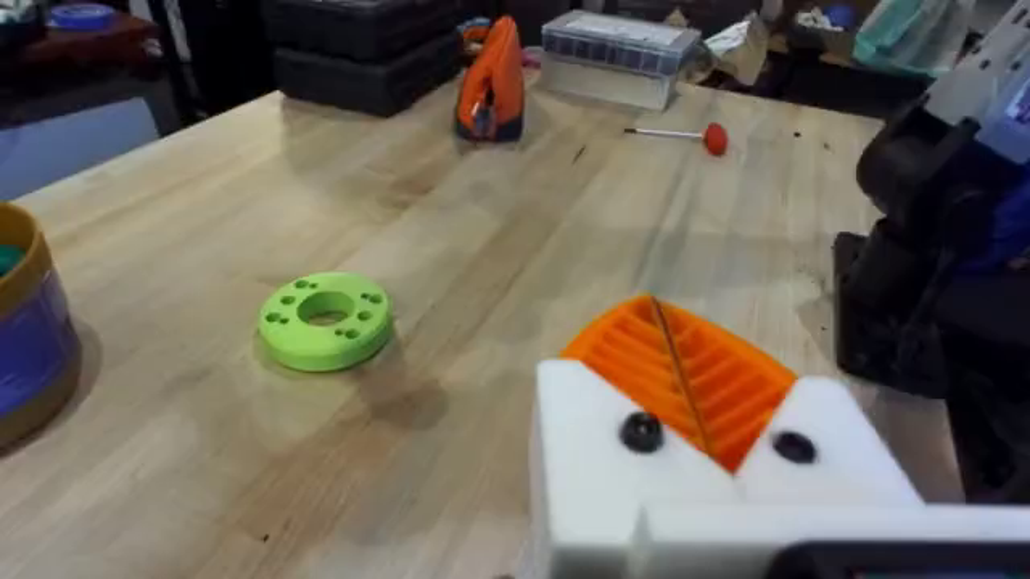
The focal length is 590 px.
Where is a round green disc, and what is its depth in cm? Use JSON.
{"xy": [327, 314], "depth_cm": 42.5}
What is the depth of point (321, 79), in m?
0.73
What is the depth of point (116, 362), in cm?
38.1
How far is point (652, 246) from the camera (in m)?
0.53
